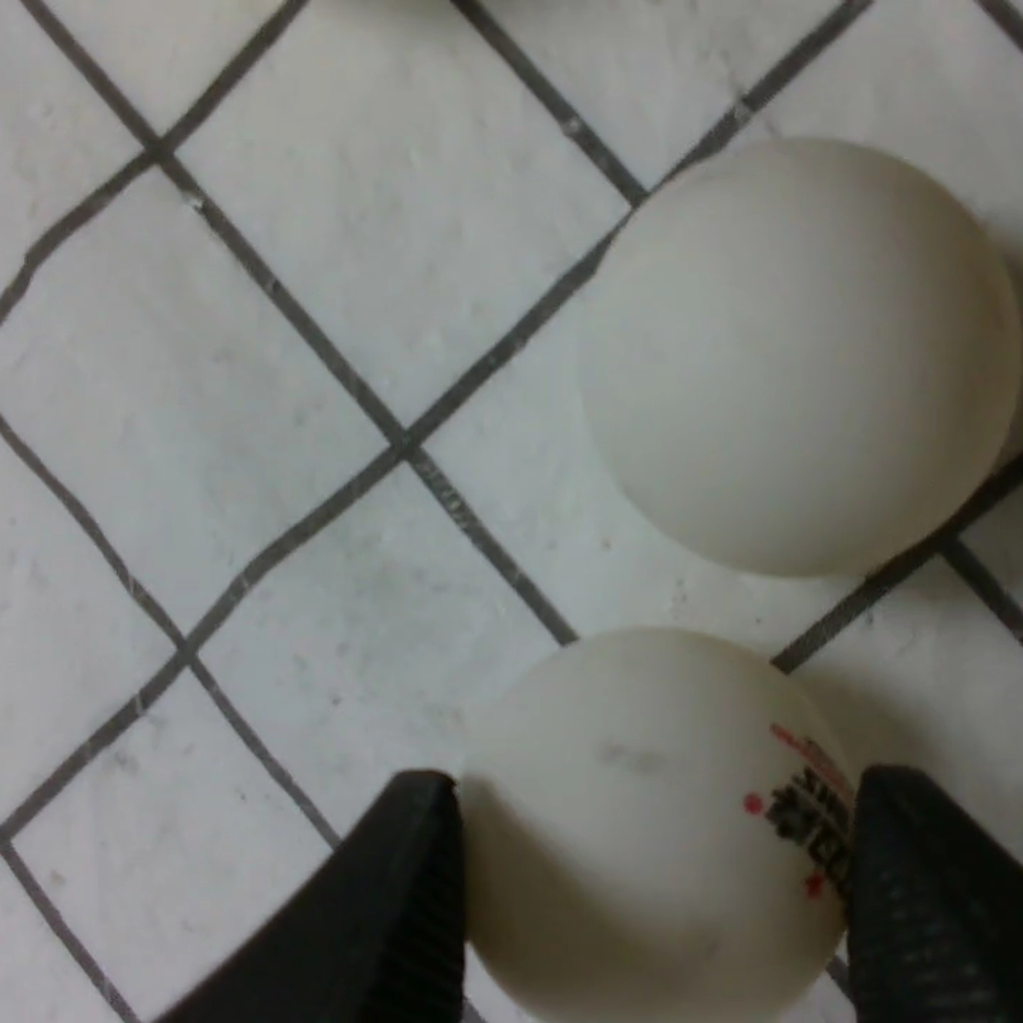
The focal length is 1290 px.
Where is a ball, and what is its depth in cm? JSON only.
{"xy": [803, 343], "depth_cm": 10.4}
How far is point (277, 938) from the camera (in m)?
0.087
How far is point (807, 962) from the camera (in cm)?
11.2
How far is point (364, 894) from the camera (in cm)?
9.2
